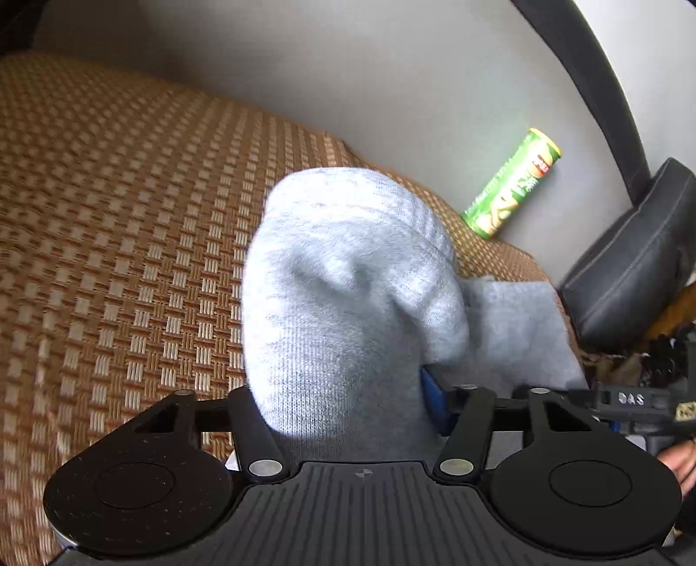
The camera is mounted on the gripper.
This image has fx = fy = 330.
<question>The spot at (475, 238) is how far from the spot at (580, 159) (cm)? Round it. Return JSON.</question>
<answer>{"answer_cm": 32}</answer>
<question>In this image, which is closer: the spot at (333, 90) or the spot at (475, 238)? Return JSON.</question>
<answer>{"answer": "spot at (333, 90)"}</answer>
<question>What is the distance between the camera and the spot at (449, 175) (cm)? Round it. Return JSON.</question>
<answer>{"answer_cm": 51}</answer>
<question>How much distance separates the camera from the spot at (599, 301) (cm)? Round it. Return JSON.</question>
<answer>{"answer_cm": 67}</answer>
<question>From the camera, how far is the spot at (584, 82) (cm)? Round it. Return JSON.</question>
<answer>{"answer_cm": 39}</answer>
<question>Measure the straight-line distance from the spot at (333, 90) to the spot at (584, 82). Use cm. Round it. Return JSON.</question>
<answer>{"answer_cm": 46}</answer>
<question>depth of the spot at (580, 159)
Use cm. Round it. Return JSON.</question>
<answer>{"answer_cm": 52}</answer>
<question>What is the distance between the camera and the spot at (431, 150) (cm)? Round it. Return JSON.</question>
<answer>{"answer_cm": 47}</answer>
